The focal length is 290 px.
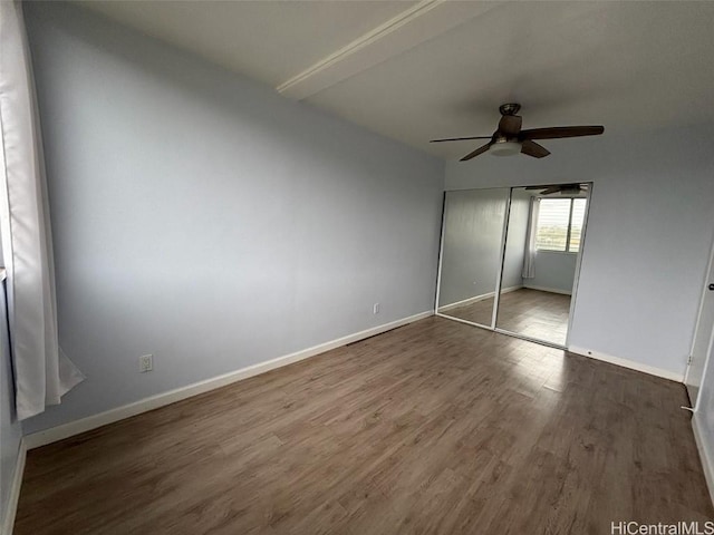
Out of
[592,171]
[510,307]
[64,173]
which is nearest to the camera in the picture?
[64,173]

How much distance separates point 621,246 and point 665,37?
7.35 ft

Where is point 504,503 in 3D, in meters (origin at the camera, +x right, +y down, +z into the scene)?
(0.76, 1.21, 1.49)

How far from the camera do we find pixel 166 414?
2.04m

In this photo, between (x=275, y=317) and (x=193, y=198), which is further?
(x=275, y=317)

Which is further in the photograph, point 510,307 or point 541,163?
point 510,307

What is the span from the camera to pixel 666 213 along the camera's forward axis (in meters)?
2.92

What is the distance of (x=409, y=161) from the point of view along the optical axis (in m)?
3.91

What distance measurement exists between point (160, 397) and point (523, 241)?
6.11 m

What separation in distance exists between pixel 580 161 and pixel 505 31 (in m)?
2.45

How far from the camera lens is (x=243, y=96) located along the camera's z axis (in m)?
2.28

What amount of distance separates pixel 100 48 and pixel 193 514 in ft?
8.46

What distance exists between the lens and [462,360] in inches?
124

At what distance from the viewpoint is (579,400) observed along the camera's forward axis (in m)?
2.47

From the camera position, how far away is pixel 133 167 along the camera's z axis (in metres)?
1.84

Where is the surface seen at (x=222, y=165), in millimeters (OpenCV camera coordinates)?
(-1029, -781, 2211)

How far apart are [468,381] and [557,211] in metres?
3.98

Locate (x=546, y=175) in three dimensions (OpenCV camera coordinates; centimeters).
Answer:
(234, -114, 358)

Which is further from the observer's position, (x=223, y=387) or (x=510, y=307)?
(x=510, y=307)

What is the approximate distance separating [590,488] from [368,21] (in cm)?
289

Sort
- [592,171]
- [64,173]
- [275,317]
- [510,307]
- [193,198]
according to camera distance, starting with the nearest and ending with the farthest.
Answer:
[64,173] → [193,198] → [275,317] → [592,171] → [510,307]

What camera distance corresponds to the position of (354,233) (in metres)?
3.30

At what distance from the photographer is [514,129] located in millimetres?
2244
